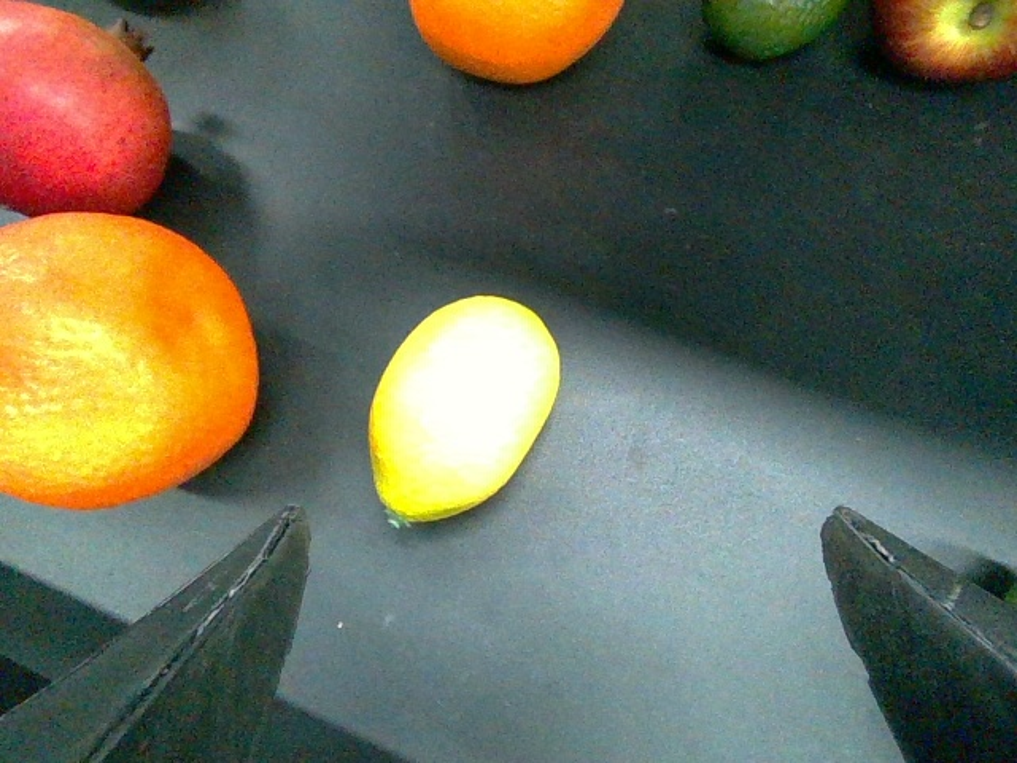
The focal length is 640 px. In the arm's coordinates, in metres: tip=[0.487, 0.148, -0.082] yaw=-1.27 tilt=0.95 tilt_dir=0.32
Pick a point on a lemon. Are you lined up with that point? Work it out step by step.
Lemon: at (463, 409)
Spot straight below the gripper: (535, 608)
Gap right in the picture ≈ -0.025 m
Gap up in the picture ≈ 0.056 m
Picture right, in the arm's axes = (cos(yaw), sin(yaw)) = (cos(-1.27), sin(-1.27)) = (0.296, -0.955)
Picture up, in the arm's axes = (-sin(yaw), cos(yaw)) = (0.955, 0.296)
Move = gap right × picture right + gap up × picture up = -0.025 × (0.296, -0.955) + 0.056 × (0.955, 0.296) = (0.046, 0.040) m
New position = tip + move = (0.487, 0.148) + (0.046, 0.040) = (0.533, 0.188) m
Distance to move = √(0.046² + 0.040²) = 0.061 m
Lined up (within 0.02 m)? 0.061 ≥ 0.02, so no
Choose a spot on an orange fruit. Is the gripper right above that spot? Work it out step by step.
Orange fruit: at (112, 356)
Spot straight below the gripper: (535, 608)
Gap right in the picture ≈ -0.120 m
Gap up in the picture ≈ 0.057 m
Picture right, in the arm's axes = (cos(yaw), sin(yaw)) = (cos(-1.27), sin(-1.27)) = (0.296, -0.955)
Picture up, in the arm's axes = (-sin(yaw), cos(yaw)) = (0.955, 0.296)
Move = gap right × picture right + gap up × picture up = -0.120 × (0.296, -0.955) + 0.057 × (0.955, 0.296) = (0.019, 0.131) m
New position = tip + move = (0.487, 0.148) + (0.019, 0.131) = (0.506, 0.279) m
Distance to move = √(0.019² + 0.131²) = 0.132 m
Lined up (within 0.02 m)? 0.132 ≥ 0.02, so no
